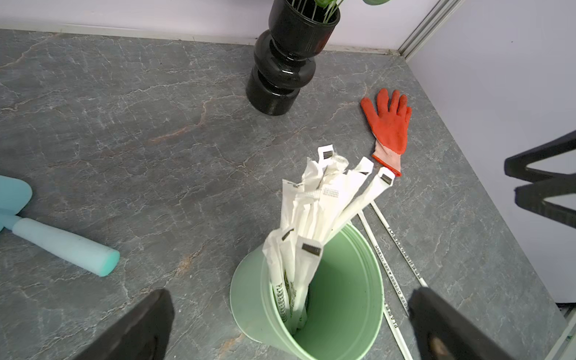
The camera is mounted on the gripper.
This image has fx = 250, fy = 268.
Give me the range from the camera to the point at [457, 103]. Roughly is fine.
660 mm
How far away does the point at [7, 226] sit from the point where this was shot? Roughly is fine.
252 mm
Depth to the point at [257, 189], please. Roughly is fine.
381 mm
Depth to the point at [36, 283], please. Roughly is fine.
252 mm
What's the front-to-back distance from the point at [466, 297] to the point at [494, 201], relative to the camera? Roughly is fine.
165 mm
